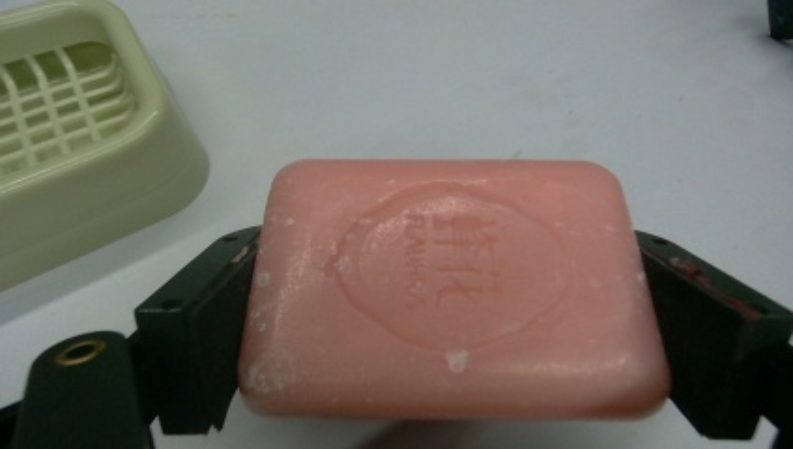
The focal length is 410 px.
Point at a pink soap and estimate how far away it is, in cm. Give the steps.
Pixel: (449, 296)
Endpoints: (253, 289), (646, 289)
Size in pixels = 646 - 253 = 393 px
Actual size ≈ 6.6 cm
Distance from the camera = focal length · actual size / size in pixels = 410 · 6.6 / 393 = 6.9 cm
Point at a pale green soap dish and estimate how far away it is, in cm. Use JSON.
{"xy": [105, 165], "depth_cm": 11.5}
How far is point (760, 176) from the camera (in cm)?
16.2
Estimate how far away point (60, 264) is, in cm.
12.9
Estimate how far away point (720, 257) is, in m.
0.142
